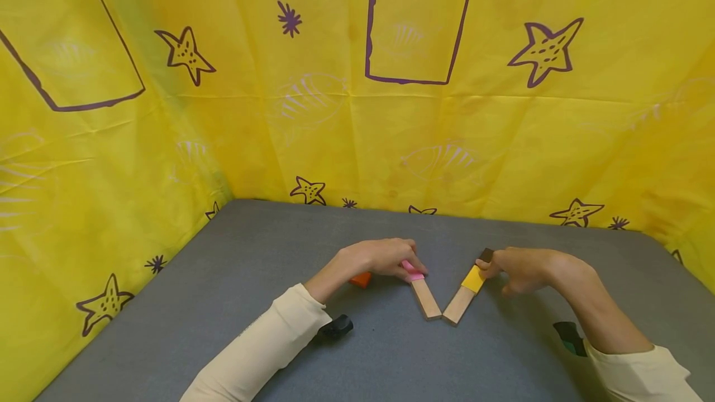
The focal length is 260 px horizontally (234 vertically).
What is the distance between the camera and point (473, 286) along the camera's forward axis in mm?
460

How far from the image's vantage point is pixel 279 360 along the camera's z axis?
1.083 ft

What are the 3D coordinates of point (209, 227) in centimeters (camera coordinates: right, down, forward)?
(-36.0, 7.3, 61.4)

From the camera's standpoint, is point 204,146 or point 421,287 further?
point 204,146

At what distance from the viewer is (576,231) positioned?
58.3cm

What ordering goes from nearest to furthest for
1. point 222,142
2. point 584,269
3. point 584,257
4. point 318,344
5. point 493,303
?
point 584,269 < point 318,344 < point 493,303 < point 584,257 < point 222,142

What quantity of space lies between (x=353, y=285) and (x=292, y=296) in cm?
15.1

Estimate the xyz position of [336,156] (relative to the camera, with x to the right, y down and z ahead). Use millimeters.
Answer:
(-57, -108, 584)

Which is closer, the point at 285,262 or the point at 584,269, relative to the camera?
the point at 584,269

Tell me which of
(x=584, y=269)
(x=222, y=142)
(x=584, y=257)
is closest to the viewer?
(x=584, y=269)

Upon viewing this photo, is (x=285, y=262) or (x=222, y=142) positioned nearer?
(x=285, y=262)

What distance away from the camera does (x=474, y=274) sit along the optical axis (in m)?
0.480

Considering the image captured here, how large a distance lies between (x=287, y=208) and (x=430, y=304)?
0.417 metres

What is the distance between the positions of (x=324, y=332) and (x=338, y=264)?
0.343 feet

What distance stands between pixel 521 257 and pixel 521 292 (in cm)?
5.3

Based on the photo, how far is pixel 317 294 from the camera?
355 millimetres

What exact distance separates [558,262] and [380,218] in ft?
1.243

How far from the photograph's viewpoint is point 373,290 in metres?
0.472

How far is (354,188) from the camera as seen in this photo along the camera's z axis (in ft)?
2.080

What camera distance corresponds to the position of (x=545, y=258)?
334 millimetres

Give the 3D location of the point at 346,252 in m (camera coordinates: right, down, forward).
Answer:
(-0.023, 0.090, 0.400)

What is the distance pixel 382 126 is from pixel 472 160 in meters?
0.205

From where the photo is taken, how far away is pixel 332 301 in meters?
0.453
